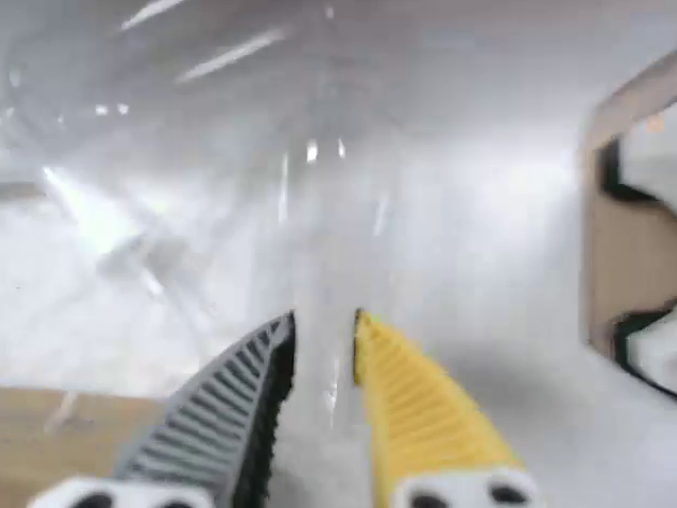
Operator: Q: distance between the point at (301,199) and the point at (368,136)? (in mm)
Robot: 32mm
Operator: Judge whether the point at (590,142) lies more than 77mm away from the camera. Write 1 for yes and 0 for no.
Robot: 1
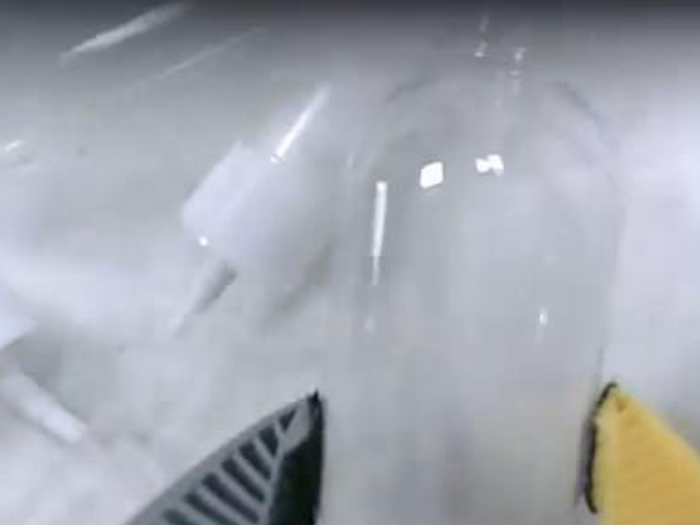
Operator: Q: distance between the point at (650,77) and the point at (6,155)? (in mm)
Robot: 123mm
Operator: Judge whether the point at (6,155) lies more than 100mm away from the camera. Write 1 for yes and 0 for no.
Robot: 1
